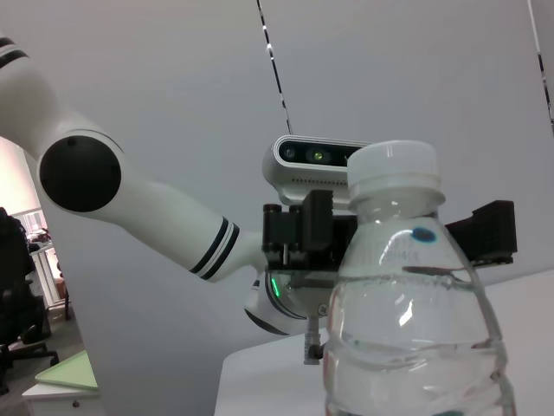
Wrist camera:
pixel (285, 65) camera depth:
80.4 centimetres
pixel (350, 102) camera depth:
81.5 centimetres
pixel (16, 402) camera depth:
298.2 centimetres
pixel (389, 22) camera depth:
80.4 centimetres
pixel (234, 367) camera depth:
76.7 centimetres
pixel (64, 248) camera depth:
81.0 centimetres
